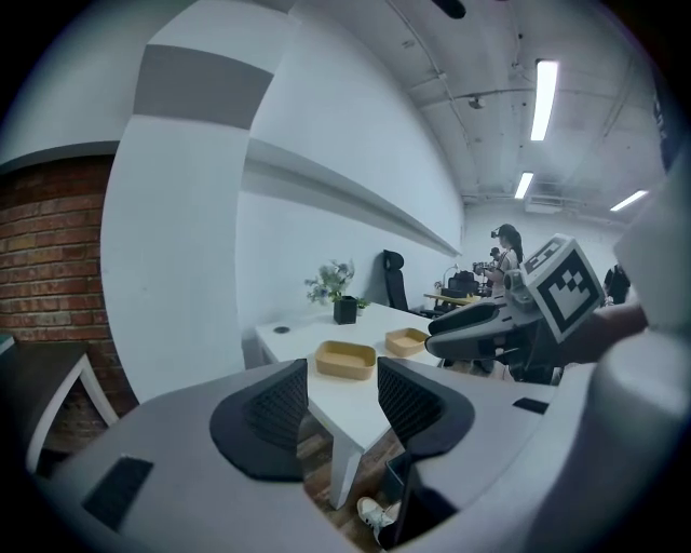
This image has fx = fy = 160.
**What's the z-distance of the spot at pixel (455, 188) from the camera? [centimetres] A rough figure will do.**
around 308 cm

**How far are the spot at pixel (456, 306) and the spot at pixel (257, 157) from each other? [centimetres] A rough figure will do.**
around 234 cm

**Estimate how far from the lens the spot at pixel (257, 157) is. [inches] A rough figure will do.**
around 22 in

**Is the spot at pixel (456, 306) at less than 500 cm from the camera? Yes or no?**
yes

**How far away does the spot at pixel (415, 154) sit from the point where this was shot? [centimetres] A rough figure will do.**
around 140 cm

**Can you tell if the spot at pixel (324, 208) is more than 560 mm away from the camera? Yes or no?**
yes

